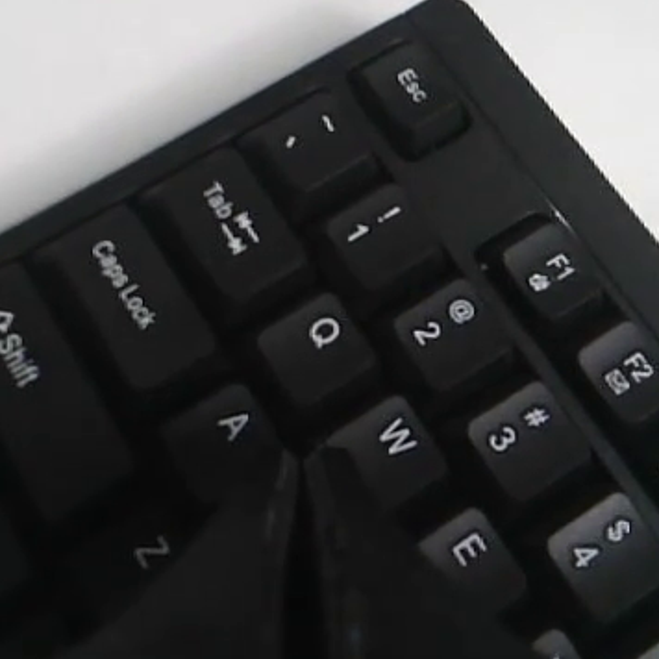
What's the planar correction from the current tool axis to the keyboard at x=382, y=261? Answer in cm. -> 1.4 to the right, then 3.1 up
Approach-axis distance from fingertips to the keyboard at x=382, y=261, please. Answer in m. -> 0.035
